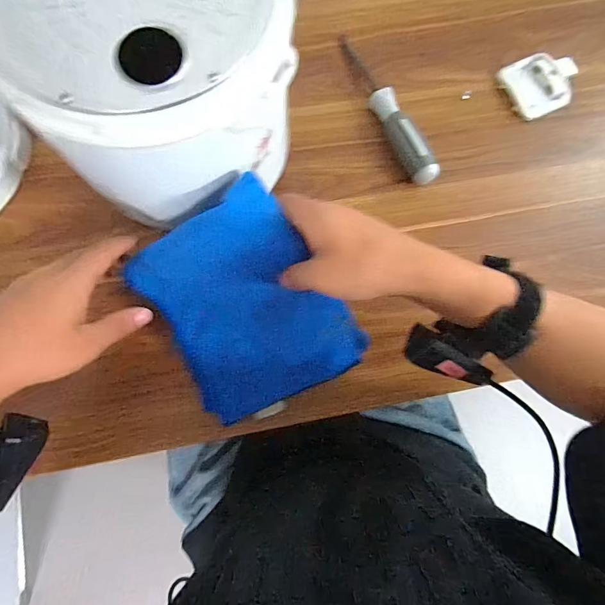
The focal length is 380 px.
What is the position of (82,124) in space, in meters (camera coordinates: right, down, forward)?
(-0.129, -0.104, 0.223)

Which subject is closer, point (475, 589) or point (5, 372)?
point (5, 372)

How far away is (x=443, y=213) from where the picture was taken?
0.416 meters

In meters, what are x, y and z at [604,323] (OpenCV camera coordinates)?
(0.218, 0.015, 0.277)

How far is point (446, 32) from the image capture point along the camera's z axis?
0.453 m

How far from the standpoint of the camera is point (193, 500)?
0.479 m

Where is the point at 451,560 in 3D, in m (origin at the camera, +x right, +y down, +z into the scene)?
(0.126, 0.218, 0.322)

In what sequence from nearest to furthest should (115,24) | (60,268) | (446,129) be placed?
1. (115,24)
2. (60,268)
3. (446,129)

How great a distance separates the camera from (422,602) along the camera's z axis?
31.5 cm

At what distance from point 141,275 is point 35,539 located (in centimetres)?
103.1

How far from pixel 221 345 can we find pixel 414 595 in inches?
10.63

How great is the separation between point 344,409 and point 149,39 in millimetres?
341

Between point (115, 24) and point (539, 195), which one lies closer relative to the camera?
point (115, 24)

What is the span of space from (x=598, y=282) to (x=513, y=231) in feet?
0.365

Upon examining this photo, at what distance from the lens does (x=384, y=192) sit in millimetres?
419

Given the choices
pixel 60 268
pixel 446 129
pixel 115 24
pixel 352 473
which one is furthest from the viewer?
pixel 446 129

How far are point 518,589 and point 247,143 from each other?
0.394m

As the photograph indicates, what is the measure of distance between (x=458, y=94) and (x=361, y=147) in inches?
5.52

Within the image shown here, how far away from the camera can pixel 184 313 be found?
1.166 ft

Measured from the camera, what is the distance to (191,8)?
239mm

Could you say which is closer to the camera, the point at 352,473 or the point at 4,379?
the point at 4,379

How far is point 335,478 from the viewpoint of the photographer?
40.3cm

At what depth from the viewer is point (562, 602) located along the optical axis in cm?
26.8
